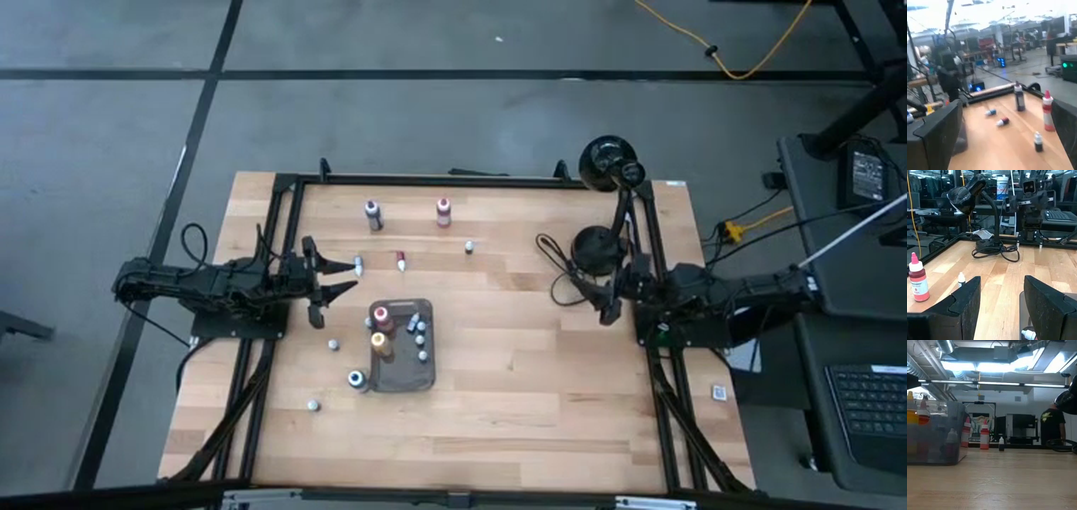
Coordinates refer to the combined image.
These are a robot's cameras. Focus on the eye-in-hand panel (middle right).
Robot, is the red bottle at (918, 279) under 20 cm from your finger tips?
No.

